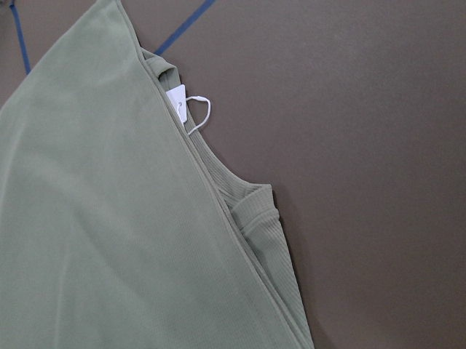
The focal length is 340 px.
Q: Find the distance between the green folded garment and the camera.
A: about 30.6 cm
